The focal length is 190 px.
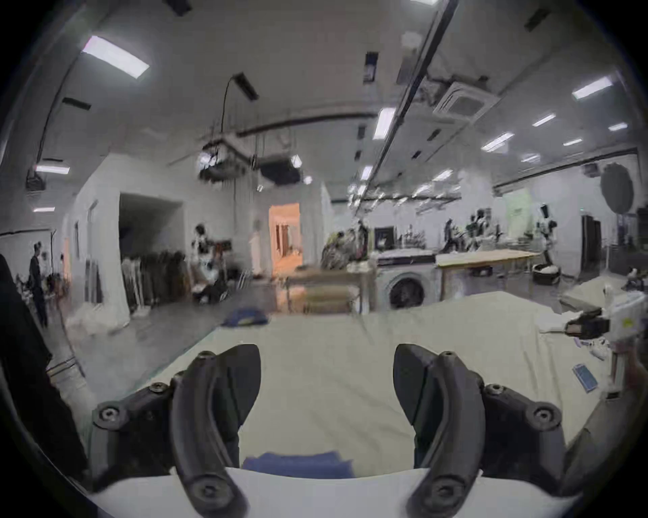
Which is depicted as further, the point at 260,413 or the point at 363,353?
the point at 363,353

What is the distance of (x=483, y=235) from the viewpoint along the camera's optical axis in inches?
135.95

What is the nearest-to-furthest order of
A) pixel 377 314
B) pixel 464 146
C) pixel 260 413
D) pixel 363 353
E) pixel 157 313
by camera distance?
pixel 260 413, pixel 363 353, pixel 377 314, pixel 157 313, pixel 464 146

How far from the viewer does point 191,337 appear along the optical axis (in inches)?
78.72

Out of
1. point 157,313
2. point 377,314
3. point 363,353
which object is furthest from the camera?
point 157,313

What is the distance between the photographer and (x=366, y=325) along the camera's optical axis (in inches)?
38.24

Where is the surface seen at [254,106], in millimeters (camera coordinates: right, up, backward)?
(-2116, 4676, -4394)

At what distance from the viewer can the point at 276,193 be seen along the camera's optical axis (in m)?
6.601

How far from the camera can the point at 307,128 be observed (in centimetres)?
609.2

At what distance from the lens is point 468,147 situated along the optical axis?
4.923 m

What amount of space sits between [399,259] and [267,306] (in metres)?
2.433

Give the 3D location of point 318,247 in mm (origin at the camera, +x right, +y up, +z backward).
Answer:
(-207, 411, -6605)

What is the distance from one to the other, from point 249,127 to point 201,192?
281.0 cm

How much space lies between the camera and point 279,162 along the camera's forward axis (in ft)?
16.178

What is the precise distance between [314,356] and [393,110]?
4.128m

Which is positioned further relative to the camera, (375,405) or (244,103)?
(244,103)

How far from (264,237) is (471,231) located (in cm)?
654.2

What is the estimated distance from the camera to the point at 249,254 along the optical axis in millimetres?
6026

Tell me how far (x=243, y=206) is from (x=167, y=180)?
2.816 metres

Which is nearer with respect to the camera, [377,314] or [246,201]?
[377,314]

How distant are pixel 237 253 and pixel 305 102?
5.317 m

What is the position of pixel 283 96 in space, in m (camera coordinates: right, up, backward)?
(-1.178, 4.719, -4.170)

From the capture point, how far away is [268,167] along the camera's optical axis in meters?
5.065
